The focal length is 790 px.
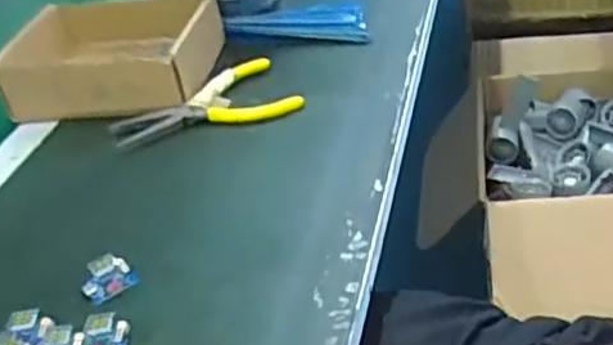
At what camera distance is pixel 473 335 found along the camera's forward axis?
51.4cm

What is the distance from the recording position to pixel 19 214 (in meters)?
0.63

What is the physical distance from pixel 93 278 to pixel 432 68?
4.437 ft

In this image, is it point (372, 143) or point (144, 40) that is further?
point (144, 40)

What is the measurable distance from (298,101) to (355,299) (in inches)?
9.39

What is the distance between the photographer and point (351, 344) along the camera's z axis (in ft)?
1.51

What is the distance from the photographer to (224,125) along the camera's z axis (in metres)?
0.68

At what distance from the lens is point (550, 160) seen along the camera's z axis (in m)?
1.19

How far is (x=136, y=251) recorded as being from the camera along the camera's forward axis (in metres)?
0.56

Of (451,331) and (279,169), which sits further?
(279,169)

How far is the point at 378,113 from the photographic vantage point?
65.3 cm

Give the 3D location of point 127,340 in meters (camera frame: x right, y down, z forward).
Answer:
(-0.104, 0.099, 0.498)

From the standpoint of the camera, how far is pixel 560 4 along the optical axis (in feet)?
5.95

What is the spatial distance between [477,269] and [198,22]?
2.065 ft

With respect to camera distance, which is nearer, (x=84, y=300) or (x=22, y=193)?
(x=84, y=300)

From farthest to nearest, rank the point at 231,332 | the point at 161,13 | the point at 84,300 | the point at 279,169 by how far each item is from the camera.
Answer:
the point at 161,13, the point at 279,169, the point at 84,300, the point at 231,332

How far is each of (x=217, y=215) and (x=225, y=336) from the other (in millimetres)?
115

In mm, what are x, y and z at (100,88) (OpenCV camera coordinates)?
(-173, -73, 711)

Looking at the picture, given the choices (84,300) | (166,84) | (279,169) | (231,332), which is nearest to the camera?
(231,332)

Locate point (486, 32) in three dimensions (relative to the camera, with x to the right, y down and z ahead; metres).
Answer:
(0.372, -0.290, 1.600)

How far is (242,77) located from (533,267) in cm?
58.2

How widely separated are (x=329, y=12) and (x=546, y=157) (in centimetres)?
54.6

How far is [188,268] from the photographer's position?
1.757 feet
